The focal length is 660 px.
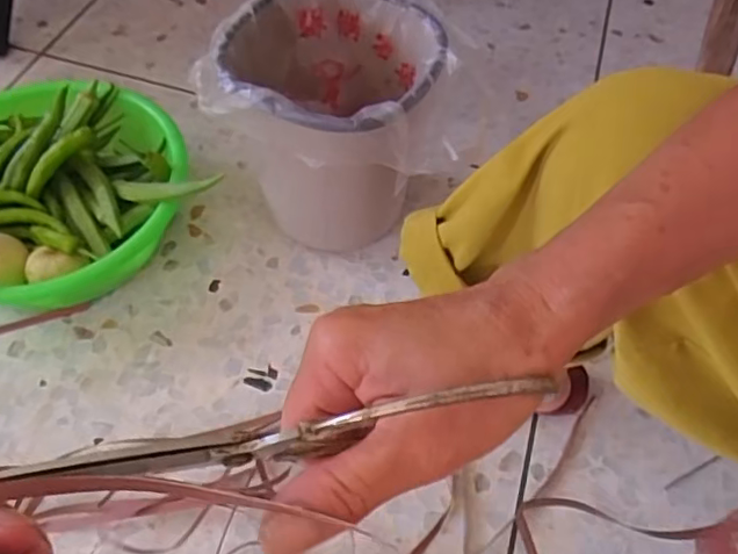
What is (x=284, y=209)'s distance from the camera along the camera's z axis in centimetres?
78.9

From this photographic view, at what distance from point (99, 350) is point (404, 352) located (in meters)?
0.645

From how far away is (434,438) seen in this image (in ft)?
0.679

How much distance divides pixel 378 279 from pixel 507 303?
23.88 inches

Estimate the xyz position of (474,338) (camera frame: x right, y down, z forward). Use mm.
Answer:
(35, 20, 222)

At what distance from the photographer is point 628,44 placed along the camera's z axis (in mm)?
1127

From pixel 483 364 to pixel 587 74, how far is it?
1005 millimetres

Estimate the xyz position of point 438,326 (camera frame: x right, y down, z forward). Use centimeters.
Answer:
(2.4, 1.7, 22.7)

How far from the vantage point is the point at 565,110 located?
1.186 ft

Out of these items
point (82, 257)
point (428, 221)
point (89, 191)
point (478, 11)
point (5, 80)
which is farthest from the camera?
point (478, 11)

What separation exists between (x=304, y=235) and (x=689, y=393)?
51.3 cm

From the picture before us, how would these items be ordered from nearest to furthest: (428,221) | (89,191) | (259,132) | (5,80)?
(428,221)
(259,132)
(89,191)
(5,80)

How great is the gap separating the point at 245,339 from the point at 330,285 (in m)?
0.127

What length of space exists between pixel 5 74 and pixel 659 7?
1.139m

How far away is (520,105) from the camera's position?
103.2 cm

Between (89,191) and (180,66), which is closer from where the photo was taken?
(89,191)

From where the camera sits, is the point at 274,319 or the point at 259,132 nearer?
the point at 259,132

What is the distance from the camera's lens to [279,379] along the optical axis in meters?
0.762

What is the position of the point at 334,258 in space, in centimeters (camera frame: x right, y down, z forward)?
(-4.5, -2.5, 85.3)

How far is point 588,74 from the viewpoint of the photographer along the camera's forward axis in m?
1.091

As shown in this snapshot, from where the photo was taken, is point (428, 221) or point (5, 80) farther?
point (5, 80)

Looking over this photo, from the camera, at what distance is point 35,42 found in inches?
43.00

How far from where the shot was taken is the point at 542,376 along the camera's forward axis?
22.1 centimetres
